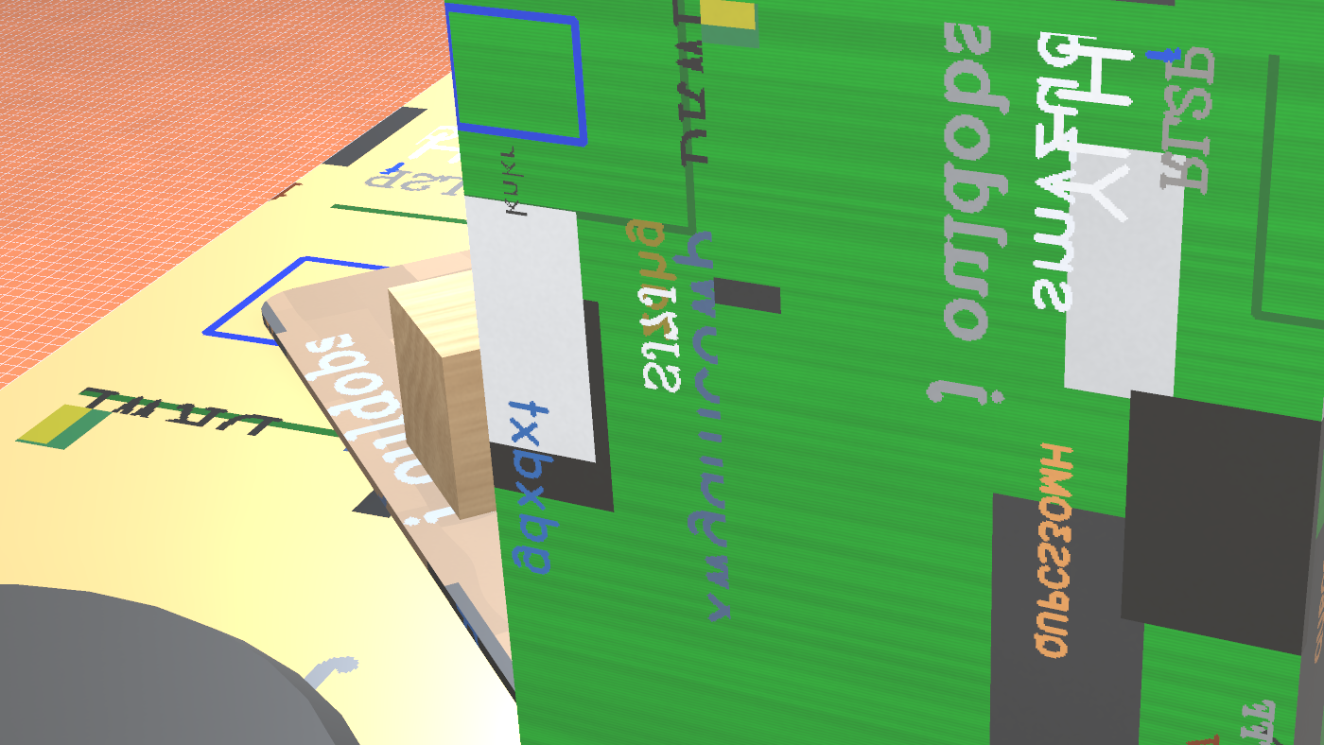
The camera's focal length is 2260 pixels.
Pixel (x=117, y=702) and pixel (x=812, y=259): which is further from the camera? pixel (x=117, y=702)
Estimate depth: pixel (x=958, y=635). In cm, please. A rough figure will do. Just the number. 26
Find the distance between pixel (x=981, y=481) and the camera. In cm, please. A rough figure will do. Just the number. 24
